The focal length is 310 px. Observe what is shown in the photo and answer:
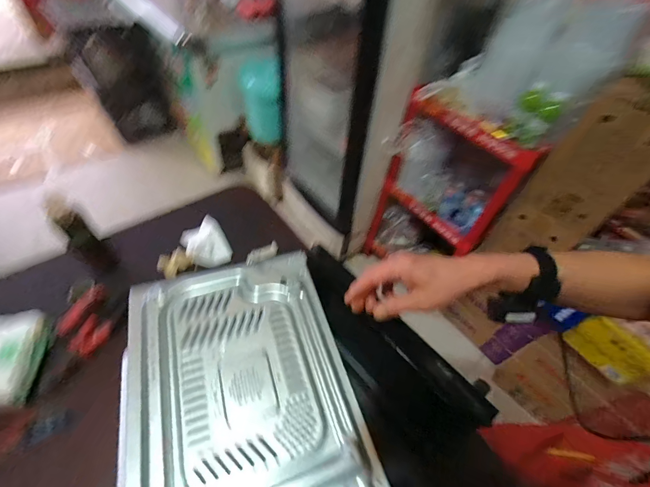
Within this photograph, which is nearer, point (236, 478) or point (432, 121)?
point (236, 478)

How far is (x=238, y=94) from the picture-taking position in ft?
5.202

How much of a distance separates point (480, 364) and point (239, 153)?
5.455 ft

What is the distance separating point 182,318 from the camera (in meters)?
0.421

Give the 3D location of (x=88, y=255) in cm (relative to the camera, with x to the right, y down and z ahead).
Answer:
(-61.6, 3.2, 80.5)

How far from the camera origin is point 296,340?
41.5 centimetres

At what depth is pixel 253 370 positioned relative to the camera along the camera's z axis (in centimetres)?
37.7

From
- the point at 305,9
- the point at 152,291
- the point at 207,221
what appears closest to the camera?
the point at 152,291

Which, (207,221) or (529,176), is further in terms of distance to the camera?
(529,176)

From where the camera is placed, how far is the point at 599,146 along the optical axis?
0.798 metres

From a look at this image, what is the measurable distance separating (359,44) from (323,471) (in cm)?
126.9

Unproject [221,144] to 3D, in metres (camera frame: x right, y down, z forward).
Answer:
(-0.614, -0.586, 1.823)

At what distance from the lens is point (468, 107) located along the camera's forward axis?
1.008m

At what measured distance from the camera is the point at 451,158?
108.8 cm

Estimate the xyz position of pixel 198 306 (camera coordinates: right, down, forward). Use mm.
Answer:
(-178, 88, 435)

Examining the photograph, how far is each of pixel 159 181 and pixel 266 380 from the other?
198.1 centimetres

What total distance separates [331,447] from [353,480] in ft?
0.121

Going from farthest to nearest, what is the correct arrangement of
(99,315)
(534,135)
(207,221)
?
(534,135) > (207,221) > (99,315)

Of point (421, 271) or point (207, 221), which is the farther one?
point (207, 221)

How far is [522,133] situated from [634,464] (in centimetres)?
82.9

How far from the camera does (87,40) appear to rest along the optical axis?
6.125 ft

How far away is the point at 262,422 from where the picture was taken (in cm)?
34.7

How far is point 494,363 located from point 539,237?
68.2 centimetres
